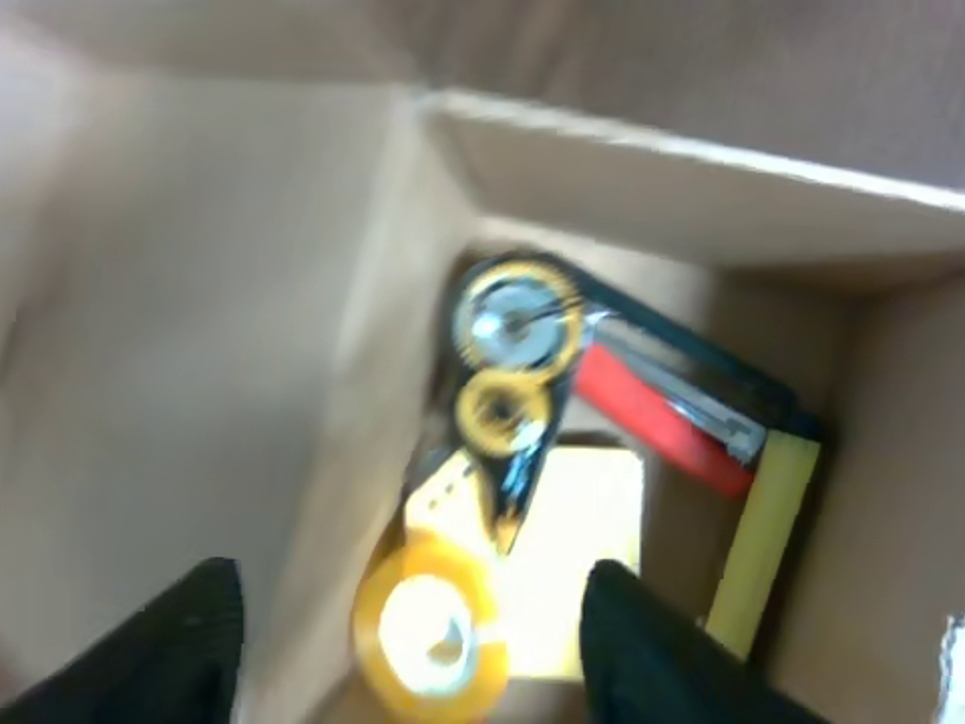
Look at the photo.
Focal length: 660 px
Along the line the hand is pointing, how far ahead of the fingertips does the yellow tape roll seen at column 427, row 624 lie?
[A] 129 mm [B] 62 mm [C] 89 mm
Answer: [C] 89 mm
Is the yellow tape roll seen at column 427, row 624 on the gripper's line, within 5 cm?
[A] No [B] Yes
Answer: [A] No
